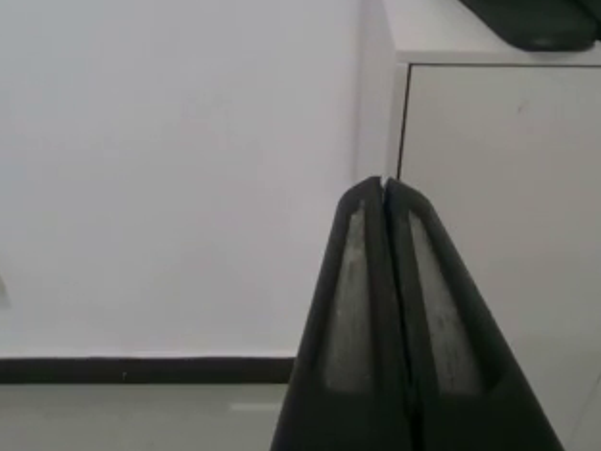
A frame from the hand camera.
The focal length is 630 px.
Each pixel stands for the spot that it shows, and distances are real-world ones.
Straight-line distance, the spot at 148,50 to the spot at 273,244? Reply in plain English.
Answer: approx 27.6cm
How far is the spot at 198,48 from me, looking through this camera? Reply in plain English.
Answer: It's 62.5cm away.
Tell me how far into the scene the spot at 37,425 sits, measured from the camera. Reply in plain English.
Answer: Depth: 90.7cm.
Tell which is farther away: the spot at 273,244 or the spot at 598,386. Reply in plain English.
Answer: Farther: the spot at 273,244
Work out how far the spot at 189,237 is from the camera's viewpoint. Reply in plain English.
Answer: Close to 77.7cm.
